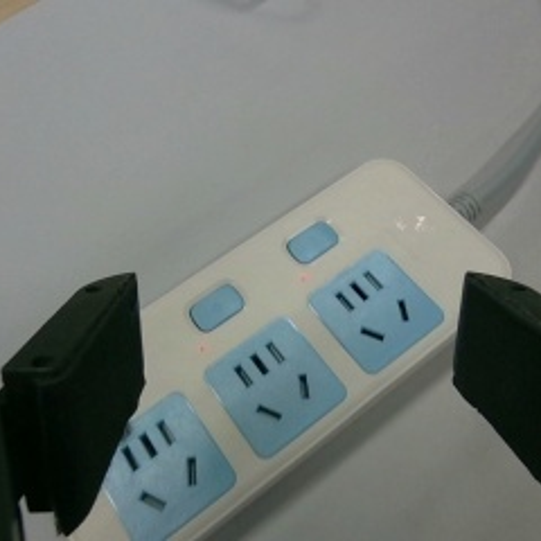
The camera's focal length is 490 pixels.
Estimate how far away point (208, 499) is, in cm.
14.1
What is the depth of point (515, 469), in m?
0.168
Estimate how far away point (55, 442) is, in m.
0.067
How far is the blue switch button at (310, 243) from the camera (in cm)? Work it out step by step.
Physical size ≈ 1.8 cm
Edge pixels: (292, 256), (331, 230)
Size in pixels = √((331 − 292)² + (256 − 230)²) = 47 px
Distance = focal length × physical size / size in pixels = 490 × 1.8 / 47 = 18.8 cm
